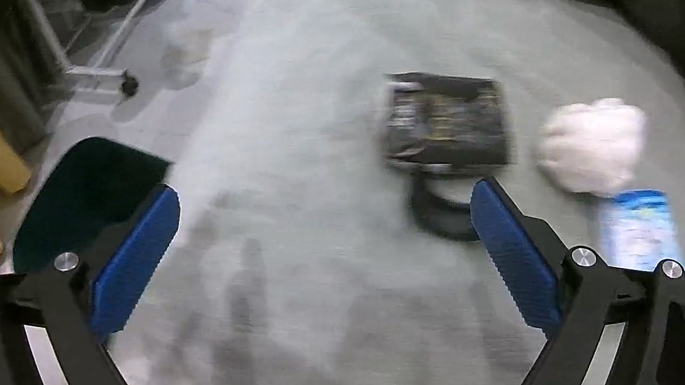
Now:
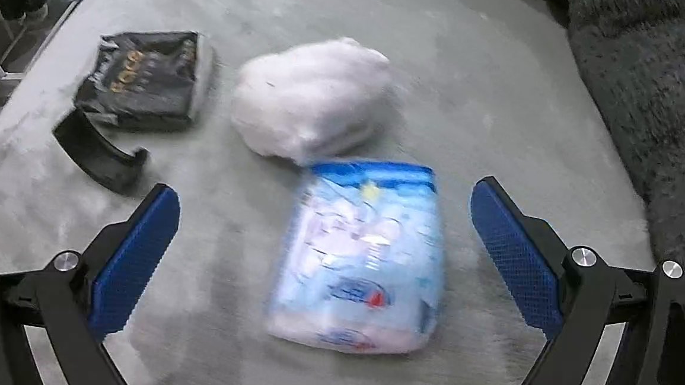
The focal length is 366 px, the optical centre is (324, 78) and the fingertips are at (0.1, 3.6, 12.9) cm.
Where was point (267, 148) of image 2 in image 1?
[590, 187]
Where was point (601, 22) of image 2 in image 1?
out of view
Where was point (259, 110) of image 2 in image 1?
[596, 159]
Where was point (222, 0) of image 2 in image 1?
[451, 36]
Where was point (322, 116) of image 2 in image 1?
[632, 162]
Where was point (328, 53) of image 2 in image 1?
[629, 116]
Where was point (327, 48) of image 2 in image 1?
[626, 112]
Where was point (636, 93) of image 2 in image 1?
out of view
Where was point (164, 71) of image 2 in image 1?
[481, 120]
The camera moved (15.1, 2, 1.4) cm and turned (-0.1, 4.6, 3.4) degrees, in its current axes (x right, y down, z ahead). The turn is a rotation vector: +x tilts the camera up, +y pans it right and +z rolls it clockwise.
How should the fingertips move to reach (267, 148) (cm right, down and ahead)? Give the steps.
In image 1: (590, 187)
Lens distortion: too large to triangulate
Estimated depth ≈ 14.1 cm
Right of the camera = (x - centre x) × depth / focal length = (267 - 324) × 14.1 / 366 = -2.2 cm
Down from the camera = (y - centre y) × depth / focal length = (148 - 78) × 14.1 / 366 = 2.7 cm
Offset = (right, down, depth) - fingertips = (-2.2, 2.7, 14.1) - (0.1, 3.6, 12.9) = (-2.3, -0.9, 1.2) cm
Between the fingers? maybe
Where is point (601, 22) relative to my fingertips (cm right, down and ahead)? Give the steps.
In image 1: out of view, so can't triangulate
Estimated depth ≈ 19.5 cm
Right of the camera ≈ 19.0 cm
Down from the camera ≈ -3.8 cm
Offset = (right, down, depth) - fingertips = (19.0, -3.8, 19.5) - (0.1, 3.6, 12.9) = (18.9, -7.4, 6.6) cm
Between the fingers? no
